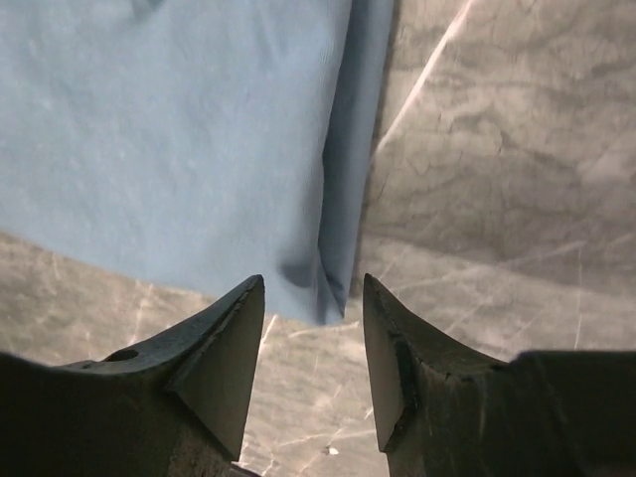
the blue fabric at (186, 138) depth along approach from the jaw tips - 2.7in
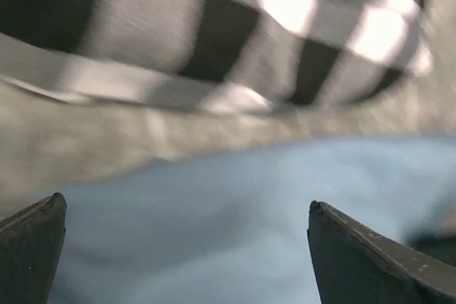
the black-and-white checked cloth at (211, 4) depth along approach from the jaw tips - 3.0in
